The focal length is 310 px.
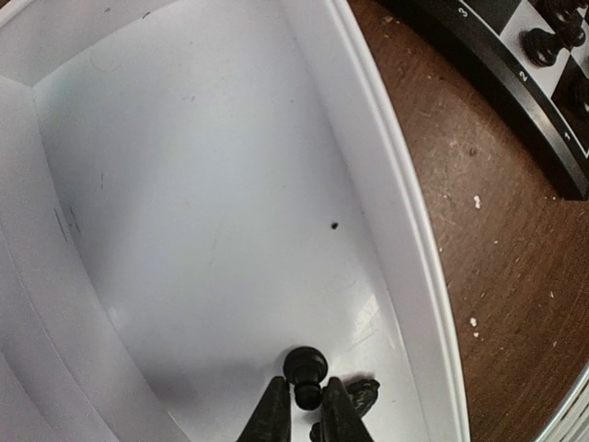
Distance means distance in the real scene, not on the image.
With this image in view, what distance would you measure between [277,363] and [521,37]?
0.15 metres

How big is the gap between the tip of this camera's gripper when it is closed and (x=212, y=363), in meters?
0.04

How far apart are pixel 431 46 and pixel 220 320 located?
125mm

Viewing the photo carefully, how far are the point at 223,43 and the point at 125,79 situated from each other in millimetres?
35

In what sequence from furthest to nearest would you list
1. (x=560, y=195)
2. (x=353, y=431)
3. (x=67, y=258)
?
(x=560, y=195) → (x=67, y=258) → (x=353, y=431)

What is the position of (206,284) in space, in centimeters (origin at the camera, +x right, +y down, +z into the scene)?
(-3.2, 1.8, 9.7)

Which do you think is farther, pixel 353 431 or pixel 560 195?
pixel 560 195

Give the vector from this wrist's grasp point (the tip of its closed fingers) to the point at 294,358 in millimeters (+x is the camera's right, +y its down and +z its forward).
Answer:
(-4, -8, 8)

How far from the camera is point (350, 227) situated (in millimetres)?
99

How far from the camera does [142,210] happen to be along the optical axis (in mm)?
92

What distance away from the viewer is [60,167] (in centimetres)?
8.6

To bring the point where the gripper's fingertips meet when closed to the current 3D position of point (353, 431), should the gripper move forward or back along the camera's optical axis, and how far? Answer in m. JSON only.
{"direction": "back", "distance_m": 0.031}

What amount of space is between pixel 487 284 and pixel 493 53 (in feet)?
0.29

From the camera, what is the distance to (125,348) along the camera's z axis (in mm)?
98

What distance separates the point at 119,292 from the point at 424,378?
11.8cm

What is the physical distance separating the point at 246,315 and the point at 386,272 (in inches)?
1.93

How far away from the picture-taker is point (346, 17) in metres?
0.05

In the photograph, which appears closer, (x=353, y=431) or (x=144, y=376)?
(x=353, y=431)

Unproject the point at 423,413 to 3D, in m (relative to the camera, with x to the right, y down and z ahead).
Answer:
(0.054, 0.082, 0.114)

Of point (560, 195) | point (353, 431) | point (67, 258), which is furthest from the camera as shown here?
point (560, 195)

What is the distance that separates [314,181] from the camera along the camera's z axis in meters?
0.10

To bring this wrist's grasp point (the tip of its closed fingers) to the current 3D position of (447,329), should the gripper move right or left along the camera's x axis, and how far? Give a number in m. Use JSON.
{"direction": "right", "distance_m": 0.034}

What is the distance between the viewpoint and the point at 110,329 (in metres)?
0.10

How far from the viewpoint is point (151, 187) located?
0.299 feet

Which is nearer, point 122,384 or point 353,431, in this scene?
point 353,431

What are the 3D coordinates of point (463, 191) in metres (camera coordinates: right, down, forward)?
(0.060, -0.014, 0.104)

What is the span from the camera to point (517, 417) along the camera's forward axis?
129 millimetres
